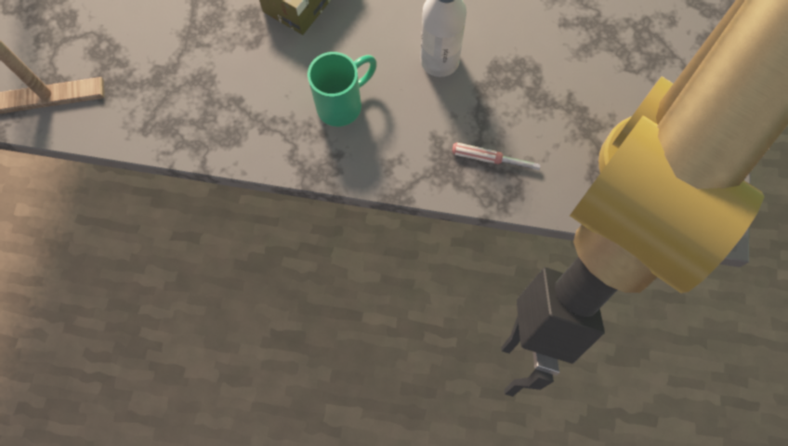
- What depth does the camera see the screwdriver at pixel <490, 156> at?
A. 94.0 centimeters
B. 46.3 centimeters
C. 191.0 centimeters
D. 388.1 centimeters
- A. 94.0 centimeters
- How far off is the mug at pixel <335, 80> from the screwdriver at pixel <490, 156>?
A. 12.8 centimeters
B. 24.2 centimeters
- B. 24.2 centimeters
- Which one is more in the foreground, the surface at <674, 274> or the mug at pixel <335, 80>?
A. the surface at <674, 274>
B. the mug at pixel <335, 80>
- A. the surface at <674, 274>
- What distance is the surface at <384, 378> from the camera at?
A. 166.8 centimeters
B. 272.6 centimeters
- A. 166.8 centimeters
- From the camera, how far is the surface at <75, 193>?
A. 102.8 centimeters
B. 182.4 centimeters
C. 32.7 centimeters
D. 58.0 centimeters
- B. 182.4 centimeters
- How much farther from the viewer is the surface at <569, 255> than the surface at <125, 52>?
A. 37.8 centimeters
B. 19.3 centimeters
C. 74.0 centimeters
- C. 74.0 centimeters
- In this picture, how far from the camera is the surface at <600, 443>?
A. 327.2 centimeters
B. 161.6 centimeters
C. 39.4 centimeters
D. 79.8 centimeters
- B. 161.6 centimeters
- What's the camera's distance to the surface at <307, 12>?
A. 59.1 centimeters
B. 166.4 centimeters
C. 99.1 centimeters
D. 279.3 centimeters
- C. 99.1 centimeters
